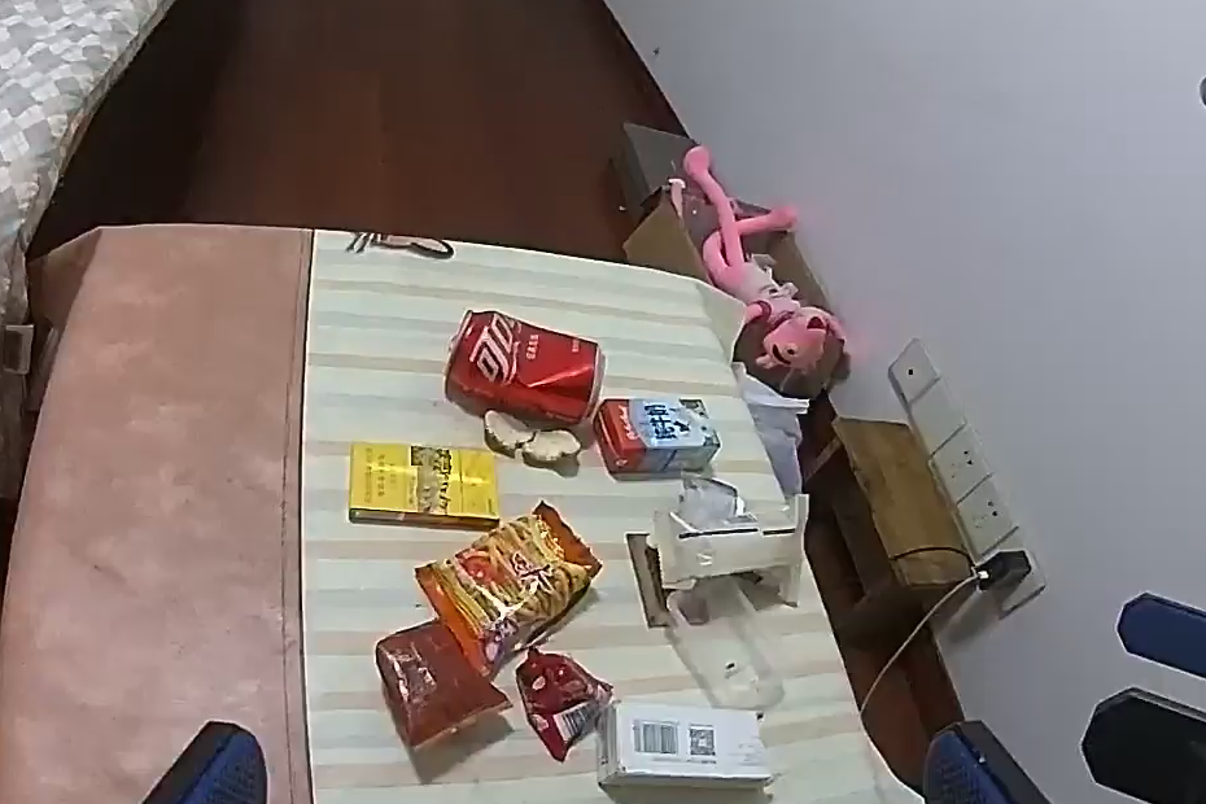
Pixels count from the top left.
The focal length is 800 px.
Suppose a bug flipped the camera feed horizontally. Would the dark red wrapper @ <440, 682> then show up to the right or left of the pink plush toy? right
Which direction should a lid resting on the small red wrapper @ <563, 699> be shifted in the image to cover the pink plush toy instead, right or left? right
